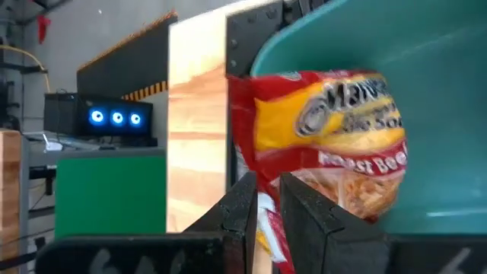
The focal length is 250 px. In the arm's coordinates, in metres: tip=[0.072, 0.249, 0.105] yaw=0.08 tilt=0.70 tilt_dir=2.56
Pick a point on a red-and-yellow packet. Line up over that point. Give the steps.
Red-and-yellow packet: pixel (323, 144)
Spot straight below the gripper: (334, 169)
Offset right in the image ≈ 0.014 m, ignoring height (the point only appears left of the landing spot because of the viewpoint)
Offset up in the image ≈ 0.017 m
Image right, in the arm's axes = (cos(yaw), sin(yaw)) = (cos(0.08), sin(0.08)) = (0.997, 0.080)
Image up, in the arm's axes = (-sin(yaw), cos(yaw)) = (-0.080, 0.997)
Move = offset right × image right + offset up × image up = 0.014 × (0.997, 0.080) + 0.017 × (-0.080, 0.997) = (0.013, 0.018) m
New position = tip + move = (0.072, 0.249) + (0.013, 0.018) = (0.085, 0.267) m
Length of the move = √(0.013² + 0.018²) = 0.022 m
Lined up before moving (within 0.02 m)? 0.022 ≥ 0.02, so no
